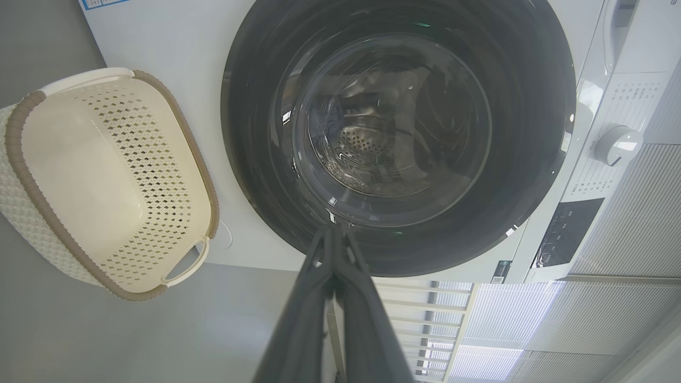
Prompt: Tell me the distance from the viewpoint to the spot at (147, 213). [centimeters]
Response: Somewhere near 48.3 cm.

Prompt: Find the distance between the spot at (231, 289) and the camera. [centimeters]
Response: I'd estimate 76.6 cm.

Prompt: how much behind the spot at (377, 39) is the spot at (439, 166)
[centimeters]
Response: The spot at (439, 166) is farther by 8.0 cm.

